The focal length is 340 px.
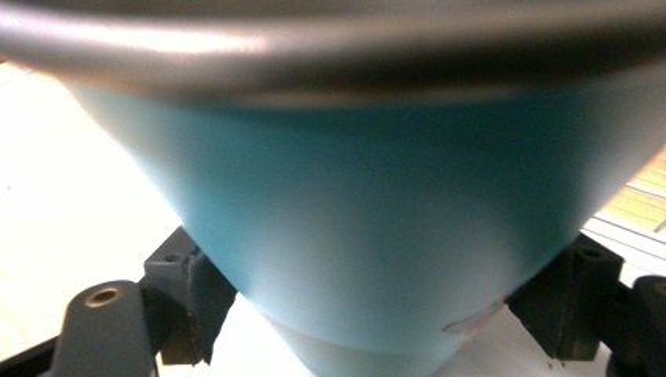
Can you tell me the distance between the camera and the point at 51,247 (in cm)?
17.1

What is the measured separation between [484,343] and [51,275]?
0.645 ft

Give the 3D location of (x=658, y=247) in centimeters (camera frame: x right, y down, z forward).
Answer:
(15.8, 2.8, 16.4)

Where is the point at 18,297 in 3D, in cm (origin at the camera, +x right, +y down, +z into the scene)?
(-14.1, 4.9, 15.3)

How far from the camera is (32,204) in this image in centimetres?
18.9

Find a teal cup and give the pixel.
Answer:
(369, 212)

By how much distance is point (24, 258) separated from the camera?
16.7 centimetres

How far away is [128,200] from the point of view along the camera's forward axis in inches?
7.50

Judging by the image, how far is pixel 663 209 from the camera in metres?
0.182

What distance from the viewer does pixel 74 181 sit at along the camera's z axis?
20.1 cm

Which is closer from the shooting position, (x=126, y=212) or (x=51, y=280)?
(x=51, y=280)

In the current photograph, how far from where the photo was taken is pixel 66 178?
0.667 feet

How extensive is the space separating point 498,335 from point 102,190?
21.6 centimetres

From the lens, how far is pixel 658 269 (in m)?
0.154

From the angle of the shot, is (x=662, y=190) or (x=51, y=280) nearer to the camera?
(x=51, y=280)

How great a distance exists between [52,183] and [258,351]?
167 mm
